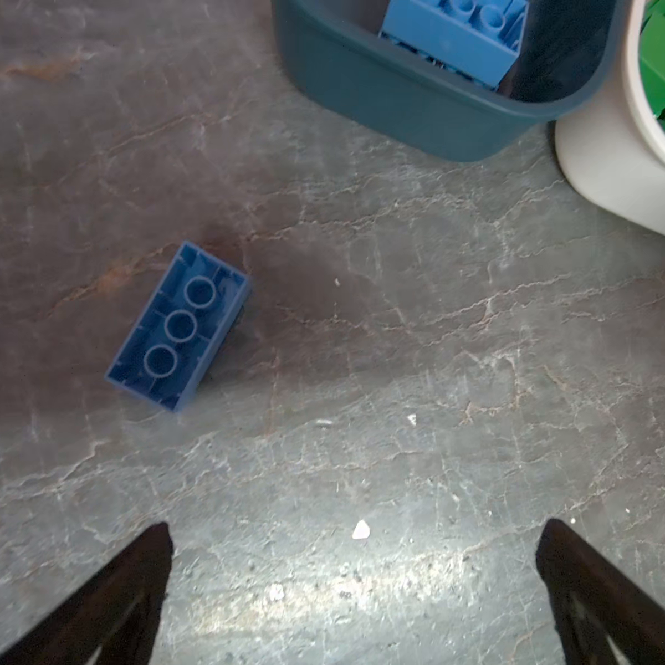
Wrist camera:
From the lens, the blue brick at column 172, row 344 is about 16.2 centimetres away.
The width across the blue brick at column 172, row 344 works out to 3.4 centimetres.
